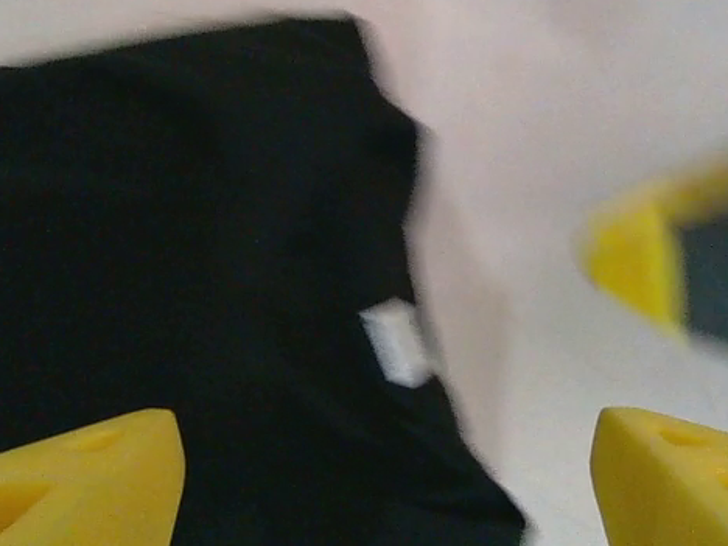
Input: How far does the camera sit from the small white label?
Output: 22.2 centimetres
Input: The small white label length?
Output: 3.2 centimetres
